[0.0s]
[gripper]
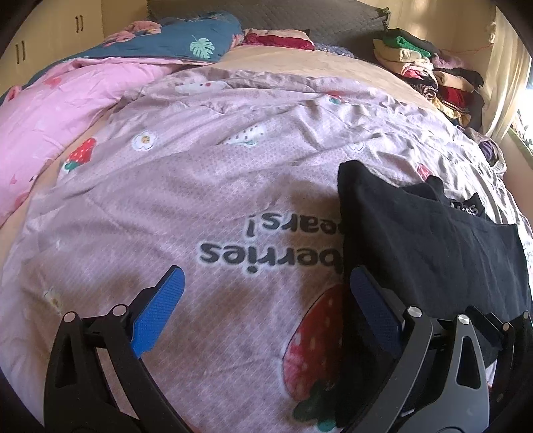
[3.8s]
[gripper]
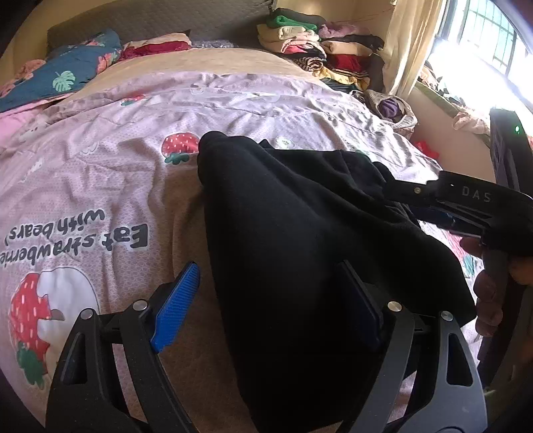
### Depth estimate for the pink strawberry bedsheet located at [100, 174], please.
187 mm

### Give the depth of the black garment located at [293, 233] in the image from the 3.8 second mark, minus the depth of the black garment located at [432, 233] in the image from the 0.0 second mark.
-44 mm

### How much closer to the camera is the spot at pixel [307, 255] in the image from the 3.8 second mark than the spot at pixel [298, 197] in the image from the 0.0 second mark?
78 mm

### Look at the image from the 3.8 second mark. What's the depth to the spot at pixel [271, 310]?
91 mm

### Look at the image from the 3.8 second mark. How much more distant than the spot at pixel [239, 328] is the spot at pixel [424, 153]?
1047 mm

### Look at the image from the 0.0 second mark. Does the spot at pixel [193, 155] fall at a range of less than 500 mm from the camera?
Yes

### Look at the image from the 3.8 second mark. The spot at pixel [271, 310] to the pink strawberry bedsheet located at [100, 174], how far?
245 mm

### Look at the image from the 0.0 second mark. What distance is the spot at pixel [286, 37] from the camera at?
1040 mm

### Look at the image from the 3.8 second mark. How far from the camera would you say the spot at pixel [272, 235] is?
117 mm

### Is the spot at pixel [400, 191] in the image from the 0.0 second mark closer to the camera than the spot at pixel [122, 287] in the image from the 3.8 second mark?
No

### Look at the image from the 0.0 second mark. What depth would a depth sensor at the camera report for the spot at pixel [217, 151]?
219 mm

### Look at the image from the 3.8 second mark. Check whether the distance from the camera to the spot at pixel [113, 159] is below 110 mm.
No

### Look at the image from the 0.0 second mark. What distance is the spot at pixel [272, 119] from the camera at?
277 mm

